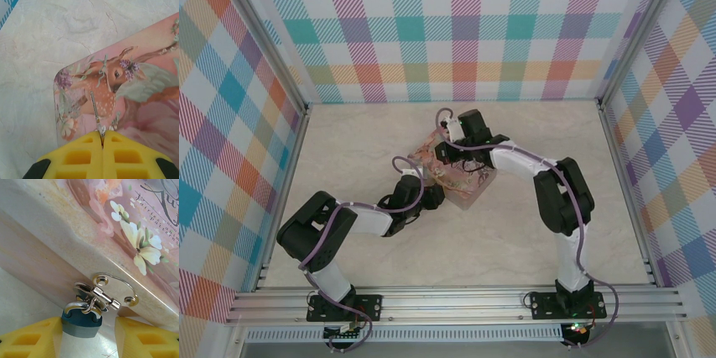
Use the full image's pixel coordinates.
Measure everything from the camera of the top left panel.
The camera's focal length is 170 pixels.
Depth to the thin grey key at (95, 111), please. Roughly is fine. Reply in plain English. Answer: 12 cm.
